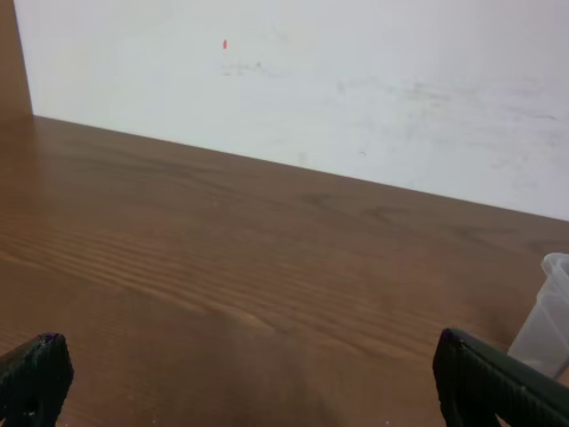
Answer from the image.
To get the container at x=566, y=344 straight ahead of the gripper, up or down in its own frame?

down

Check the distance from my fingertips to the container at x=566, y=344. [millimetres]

250 mm

